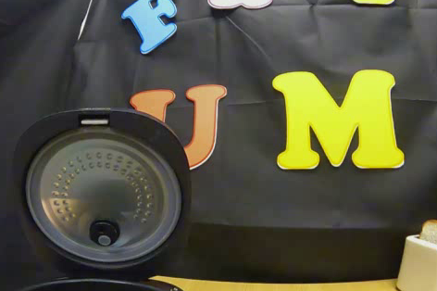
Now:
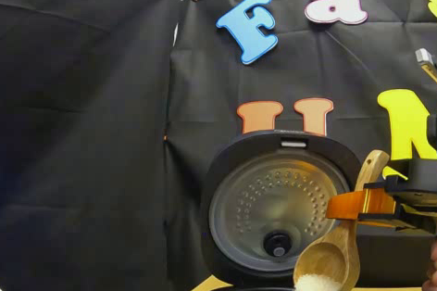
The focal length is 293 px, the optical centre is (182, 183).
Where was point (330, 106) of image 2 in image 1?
[224, 92]
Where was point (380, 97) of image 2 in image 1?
[276, 81]
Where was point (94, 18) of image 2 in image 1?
[0, 13]
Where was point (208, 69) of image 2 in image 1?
[108, 60]
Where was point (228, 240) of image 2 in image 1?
[54, 228]
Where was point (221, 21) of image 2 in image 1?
[126, 12]
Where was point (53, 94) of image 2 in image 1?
out of view
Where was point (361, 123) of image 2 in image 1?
[256, 108]
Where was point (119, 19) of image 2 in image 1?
[25, 14]
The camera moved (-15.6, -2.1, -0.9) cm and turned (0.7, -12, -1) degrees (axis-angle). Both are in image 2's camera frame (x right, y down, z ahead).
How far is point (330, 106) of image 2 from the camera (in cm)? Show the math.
Same point in image 1: (224, 92)
Lens distortion: too large to triangulate
Depth ≈ 77.0 cm
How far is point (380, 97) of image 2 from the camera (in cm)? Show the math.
Same point in image 1: (276, 81)
Lens distortion: too large to triangulate
Depth ≈ 66.1 cm
